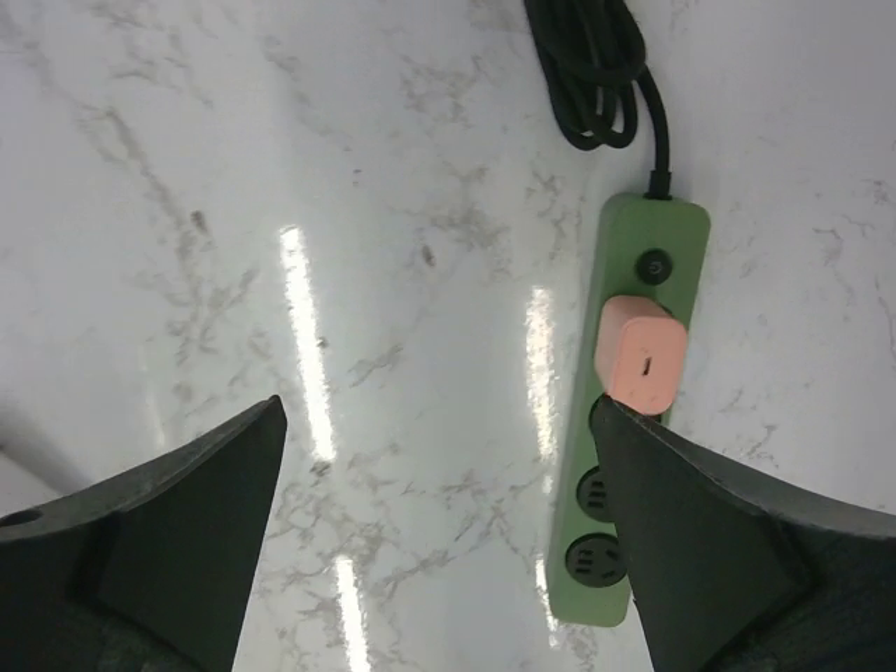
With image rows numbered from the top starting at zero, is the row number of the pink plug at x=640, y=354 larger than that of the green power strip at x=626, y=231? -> Yes.
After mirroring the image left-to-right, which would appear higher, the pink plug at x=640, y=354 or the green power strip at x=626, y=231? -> The green power strip.
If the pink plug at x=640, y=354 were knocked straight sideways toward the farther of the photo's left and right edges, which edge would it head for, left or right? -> Left.
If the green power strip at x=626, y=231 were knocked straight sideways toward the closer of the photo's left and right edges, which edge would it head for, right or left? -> Right.
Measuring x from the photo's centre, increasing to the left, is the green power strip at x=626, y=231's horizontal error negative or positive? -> Negative.
